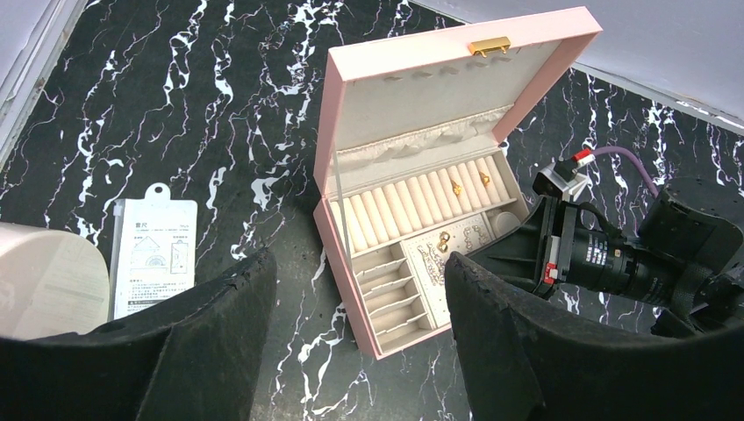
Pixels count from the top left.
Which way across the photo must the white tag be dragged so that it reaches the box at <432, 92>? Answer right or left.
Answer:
right
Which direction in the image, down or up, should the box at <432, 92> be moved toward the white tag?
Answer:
down
